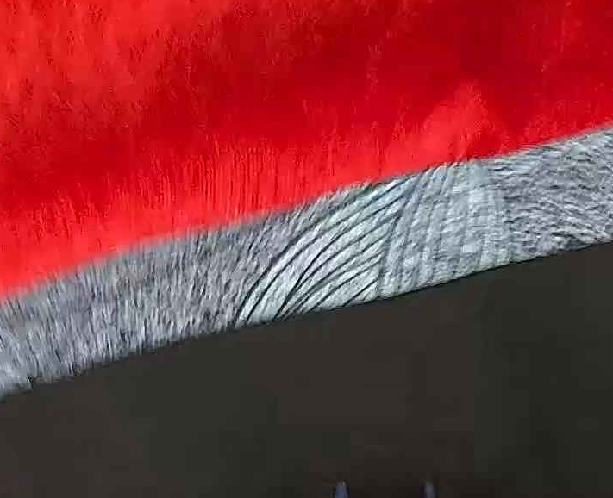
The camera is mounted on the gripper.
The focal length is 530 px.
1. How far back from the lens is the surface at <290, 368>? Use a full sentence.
Relative to the camera, the surface at <290, 368> sits at a depth of 0.143 meters.
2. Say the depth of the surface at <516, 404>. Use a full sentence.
By my estimate, the surface at <516, 404> is 0.125 meters from the camera.
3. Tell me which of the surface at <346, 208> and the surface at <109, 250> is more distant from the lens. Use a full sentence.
Between the surface at <346, 208> and the surface at <109, 250>, the greater distance from the camera belongs to the surface at <109, 250>.
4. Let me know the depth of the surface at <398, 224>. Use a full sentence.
The camera is separated from the surface at <398, 224> by 0.151 meters.
